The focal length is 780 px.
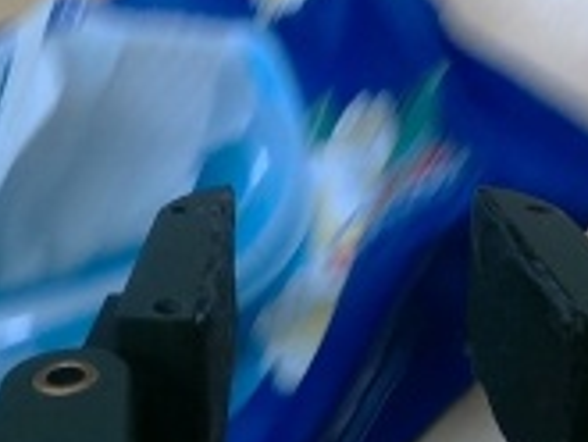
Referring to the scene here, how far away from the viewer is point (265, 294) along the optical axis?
150mm

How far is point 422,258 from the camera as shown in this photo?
0.132 meters

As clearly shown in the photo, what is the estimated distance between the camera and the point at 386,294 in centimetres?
13.3

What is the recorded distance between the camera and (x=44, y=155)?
0.142 meters

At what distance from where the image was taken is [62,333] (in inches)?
5.50

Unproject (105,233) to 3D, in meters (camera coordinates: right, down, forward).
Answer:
(-0.036, 0.002, 0.150)

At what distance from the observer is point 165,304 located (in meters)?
0.072

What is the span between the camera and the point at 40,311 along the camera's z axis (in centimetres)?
14.2

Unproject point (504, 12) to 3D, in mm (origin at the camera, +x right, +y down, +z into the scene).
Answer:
(64, -64, 234)

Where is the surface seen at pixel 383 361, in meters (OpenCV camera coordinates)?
(0.016, 0.025, 0.141)

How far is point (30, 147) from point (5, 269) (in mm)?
23

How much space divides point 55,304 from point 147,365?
0.079 m

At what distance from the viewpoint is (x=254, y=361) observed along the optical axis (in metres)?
0.145

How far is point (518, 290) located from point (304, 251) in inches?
3.05

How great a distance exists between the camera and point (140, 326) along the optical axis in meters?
0.069
